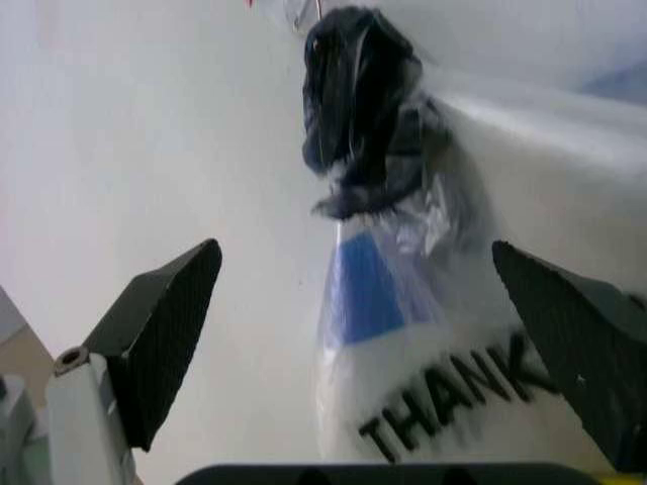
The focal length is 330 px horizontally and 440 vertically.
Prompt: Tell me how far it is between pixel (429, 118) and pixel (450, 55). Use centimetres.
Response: roughly 2.9cm

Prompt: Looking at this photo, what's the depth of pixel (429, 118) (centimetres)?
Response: roughly 16.5cm

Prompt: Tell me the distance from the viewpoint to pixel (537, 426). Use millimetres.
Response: roughly 183mm

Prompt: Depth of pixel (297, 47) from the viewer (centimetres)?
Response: roughly 21.0cm

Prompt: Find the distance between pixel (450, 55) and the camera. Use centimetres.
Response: roughly 16.9cm

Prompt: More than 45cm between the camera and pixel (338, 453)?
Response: no

